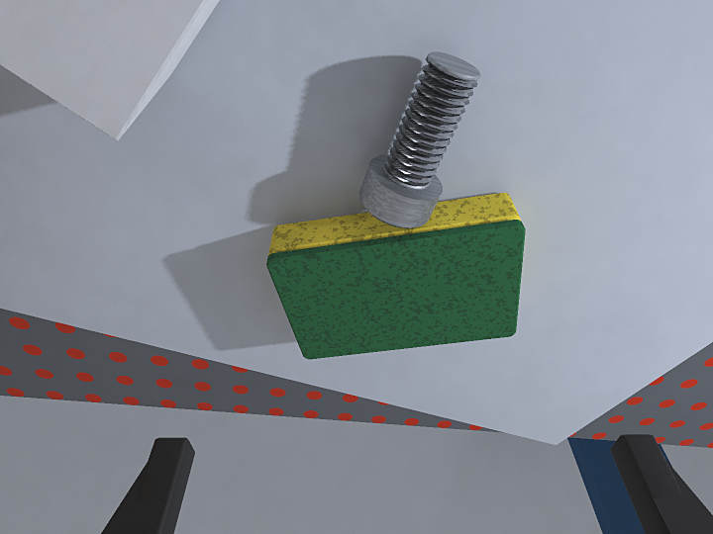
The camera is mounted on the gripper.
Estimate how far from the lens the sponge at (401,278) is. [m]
about 0.205 metres
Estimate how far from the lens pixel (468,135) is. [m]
about 0.189 metres
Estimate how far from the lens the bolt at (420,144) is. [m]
about 0.166 metres
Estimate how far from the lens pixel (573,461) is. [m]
about 2.295 metres
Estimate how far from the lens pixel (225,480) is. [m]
about 2.398 metres
